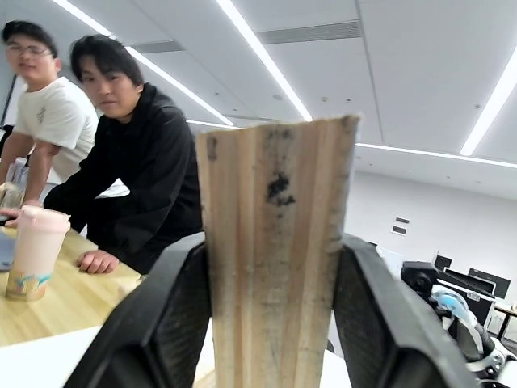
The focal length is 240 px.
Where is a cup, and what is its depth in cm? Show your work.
Position in the image: (44, 228)
Opposite edges: (31, 300), (46, 209)
Size in the image = √((46 − 31)² + (300 − 209)²) = 92 px
True size ≈ 19.1 cm
Distance = focal length × true size ÷ size in the image = 240 × 19.1 ÷ 92 = 49.8 cm
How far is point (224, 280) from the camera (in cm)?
7.9
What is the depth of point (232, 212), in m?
0.073
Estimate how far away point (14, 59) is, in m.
1.018
